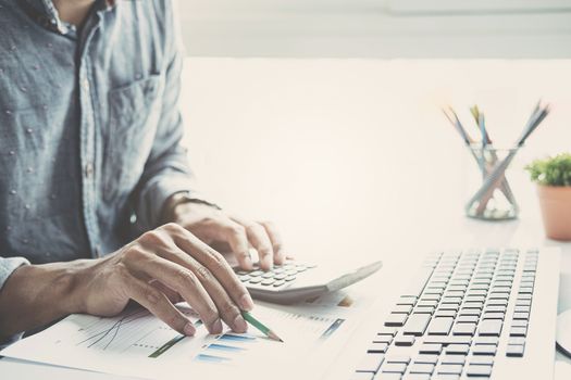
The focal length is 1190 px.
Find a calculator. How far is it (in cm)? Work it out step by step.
Location: (300, 280)
Opposite edges: (245, 285), (381, 266)
Span in pixels = sqrt((381 - 245)^2 + (285 - 266)^2) = 137 px
Actual span: about 15.5 cm
Depth = focal length * actual span / span in pixels = 1190 * 15.5 / 137 = 134.6 cm
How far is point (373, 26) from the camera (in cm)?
185.5
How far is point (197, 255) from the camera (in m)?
1.278
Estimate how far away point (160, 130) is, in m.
1.801
